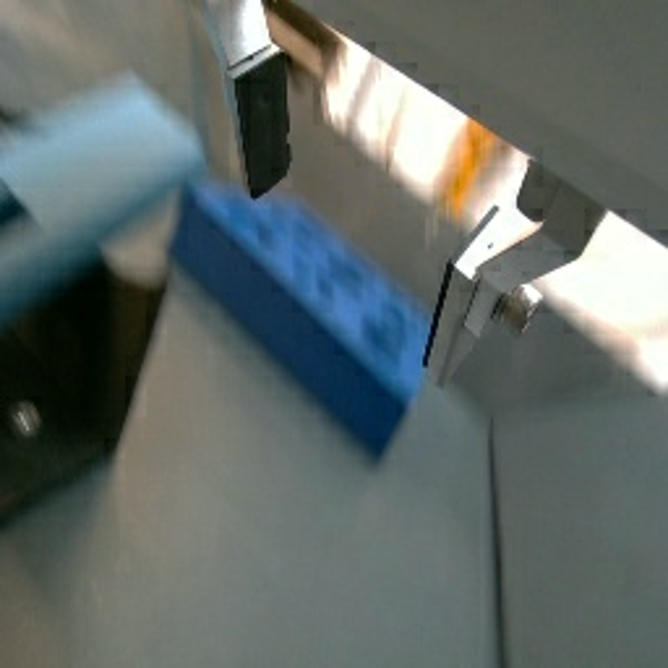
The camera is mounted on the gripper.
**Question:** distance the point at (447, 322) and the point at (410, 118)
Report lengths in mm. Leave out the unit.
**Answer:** 566

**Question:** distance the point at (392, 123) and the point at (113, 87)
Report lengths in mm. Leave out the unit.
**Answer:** 380

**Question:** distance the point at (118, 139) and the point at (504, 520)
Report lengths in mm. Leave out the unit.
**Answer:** 345

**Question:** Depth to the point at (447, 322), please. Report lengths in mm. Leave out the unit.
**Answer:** 118

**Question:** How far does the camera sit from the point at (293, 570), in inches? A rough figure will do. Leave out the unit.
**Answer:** 8

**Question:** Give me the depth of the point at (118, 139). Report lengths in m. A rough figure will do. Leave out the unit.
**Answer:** 0.18

